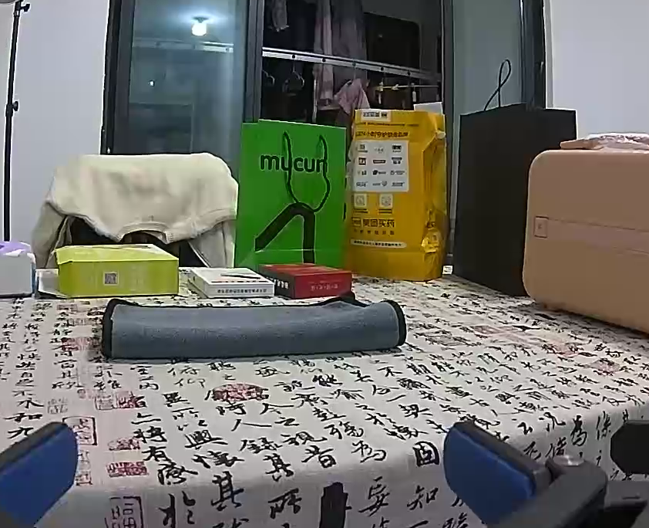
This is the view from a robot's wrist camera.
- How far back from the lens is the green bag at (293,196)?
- Looks like 0.981 m.
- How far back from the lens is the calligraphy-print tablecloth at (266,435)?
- Looks like 0.357 m.
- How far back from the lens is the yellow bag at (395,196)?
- Looks like 1.037 m.
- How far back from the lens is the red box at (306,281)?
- Looks like 0.827 m.
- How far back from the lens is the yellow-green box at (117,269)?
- Looks like 0.755 m.
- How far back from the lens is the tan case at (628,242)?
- Looks like 0.681 m.
